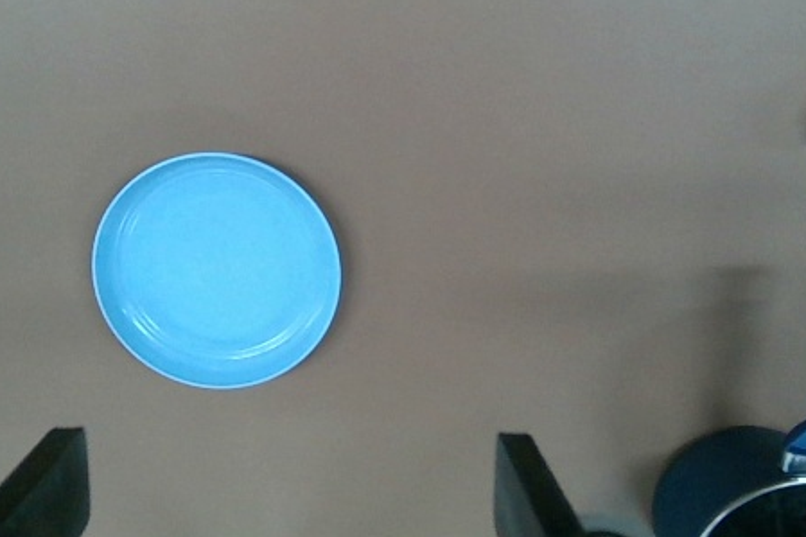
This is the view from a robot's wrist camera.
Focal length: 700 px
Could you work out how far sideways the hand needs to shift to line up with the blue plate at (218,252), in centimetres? It comes to 8.8cm to the left.
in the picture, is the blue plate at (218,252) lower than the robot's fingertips No.
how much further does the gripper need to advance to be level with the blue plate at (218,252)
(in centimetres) That'd be 40.4cm.
